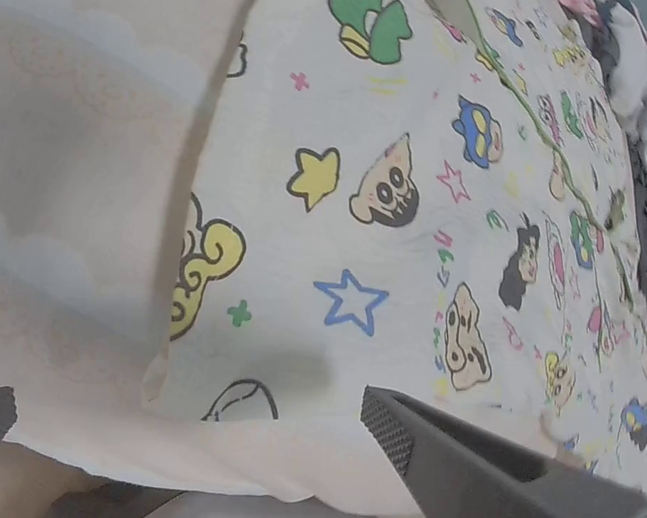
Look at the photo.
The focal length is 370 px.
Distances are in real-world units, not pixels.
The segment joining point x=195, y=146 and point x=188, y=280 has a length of 4.4 centimeters.
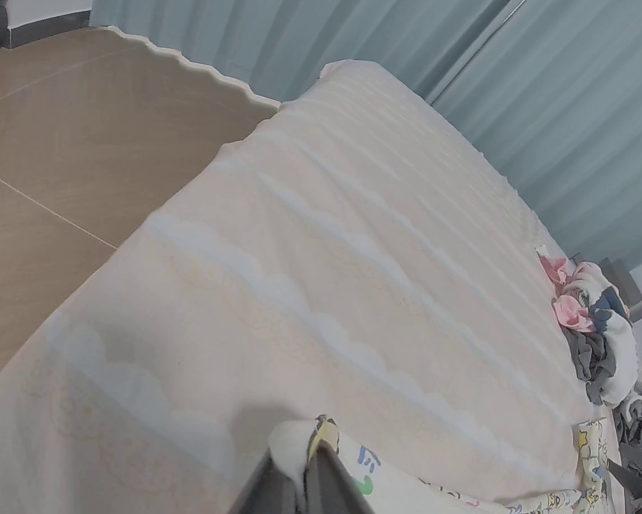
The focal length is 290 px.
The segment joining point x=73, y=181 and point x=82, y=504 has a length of 74.5 centimeters.
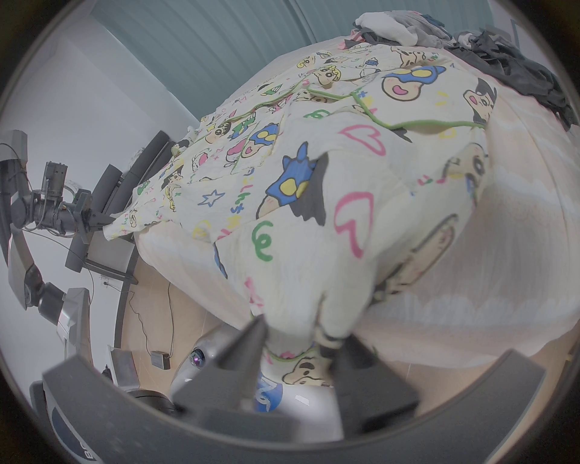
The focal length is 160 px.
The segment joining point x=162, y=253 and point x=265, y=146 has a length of 17.6 centimeters.
